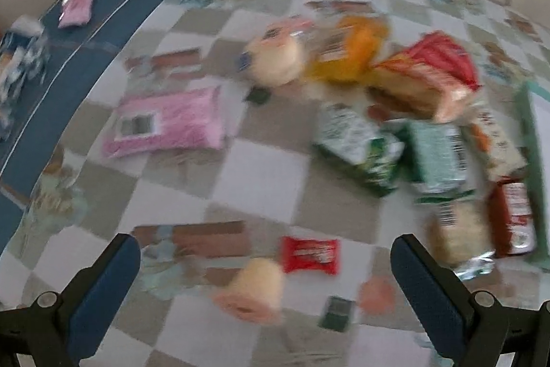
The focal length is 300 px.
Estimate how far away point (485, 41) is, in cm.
33.3
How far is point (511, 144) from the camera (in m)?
0.224
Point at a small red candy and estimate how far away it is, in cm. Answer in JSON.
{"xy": [308, 254], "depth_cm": 19.2}
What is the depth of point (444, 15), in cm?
36.1
